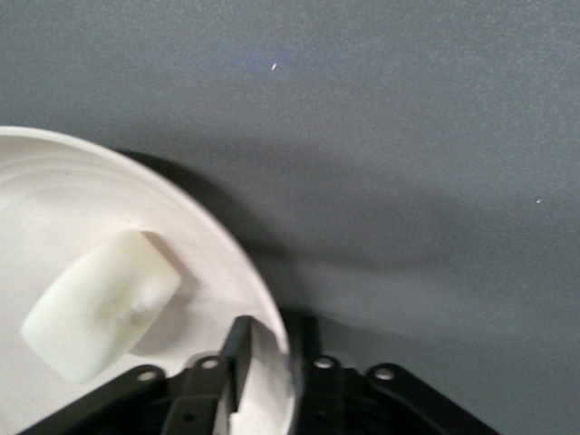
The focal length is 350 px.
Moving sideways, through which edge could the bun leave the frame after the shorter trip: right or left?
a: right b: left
b: left
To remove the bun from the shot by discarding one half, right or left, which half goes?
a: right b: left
b: left
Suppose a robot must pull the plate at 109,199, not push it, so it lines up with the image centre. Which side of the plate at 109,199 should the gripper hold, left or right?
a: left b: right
b: right
